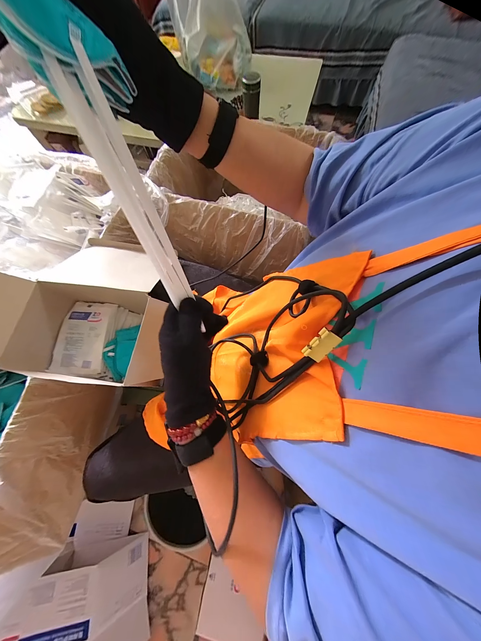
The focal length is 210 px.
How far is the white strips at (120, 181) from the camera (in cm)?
20.4
